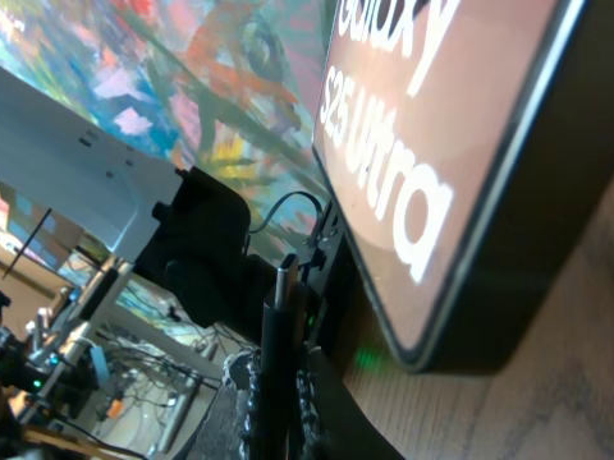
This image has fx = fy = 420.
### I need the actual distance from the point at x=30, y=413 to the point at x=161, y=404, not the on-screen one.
Around 156 cm.

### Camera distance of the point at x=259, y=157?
Its depth is about 114 cm.

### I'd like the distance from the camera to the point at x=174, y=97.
105 cm or so.

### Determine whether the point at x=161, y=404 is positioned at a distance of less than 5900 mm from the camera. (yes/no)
yes

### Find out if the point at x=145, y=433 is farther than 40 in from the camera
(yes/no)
yes

